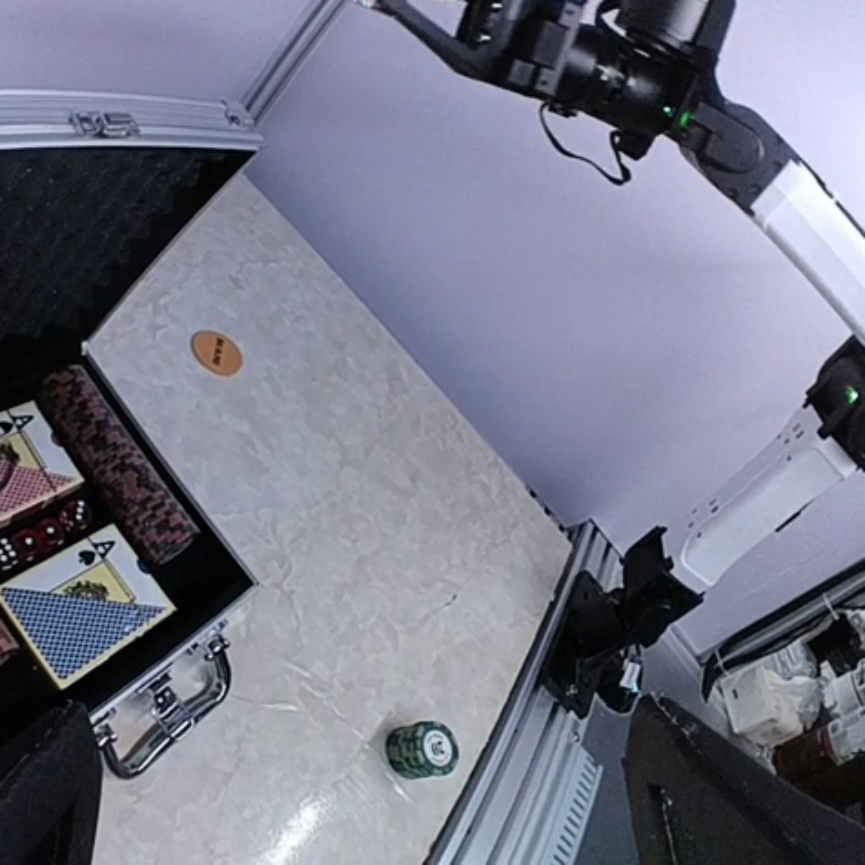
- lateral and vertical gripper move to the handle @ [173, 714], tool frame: 10.0 centimeters left; 20.0 centimeters down
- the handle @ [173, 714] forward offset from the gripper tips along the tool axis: 16.2 centimeters
